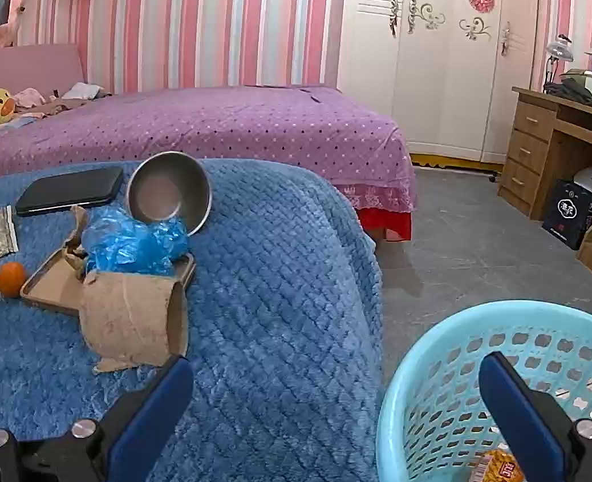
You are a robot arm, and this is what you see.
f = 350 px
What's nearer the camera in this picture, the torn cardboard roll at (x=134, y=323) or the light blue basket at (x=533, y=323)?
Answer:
torn cardboard roll
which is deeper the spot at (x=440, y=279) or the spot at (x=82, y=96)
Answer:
spot at (x=82, y=96)
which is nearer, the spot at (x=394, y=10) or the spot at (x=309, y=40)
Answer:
spot at (x=394, y=10)
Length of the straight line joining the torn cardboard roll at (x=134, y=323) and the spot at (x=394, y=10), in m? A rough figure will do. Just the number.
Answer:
2.5
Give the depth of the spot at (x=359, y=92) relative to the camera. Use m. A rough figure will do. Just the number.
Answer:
2.2
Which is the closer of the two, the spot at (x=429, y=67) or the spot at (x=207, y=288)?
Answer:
spot at (x=207, y=288)
